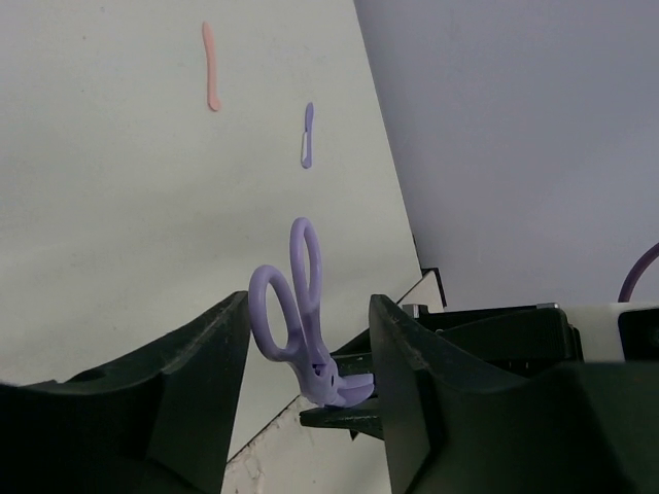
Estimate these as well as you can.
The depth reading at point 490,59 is 67.4 cm.
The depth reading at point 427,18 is 70.8 cm.
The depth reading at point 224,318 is 11.1 cm.
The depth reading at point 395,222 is 76.6 cm.
